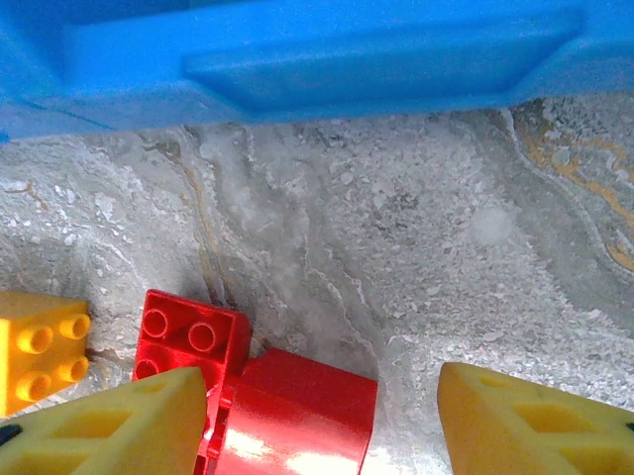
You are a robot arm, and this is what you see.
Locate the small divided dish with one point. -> I don't see a small divided dish.
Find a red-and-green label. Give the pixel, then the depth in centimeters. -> I can't spot any red-and-green label.
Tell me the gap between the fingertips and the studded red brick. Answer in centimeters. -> approx. 5.2 centimeters
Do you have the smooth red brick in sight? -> yep
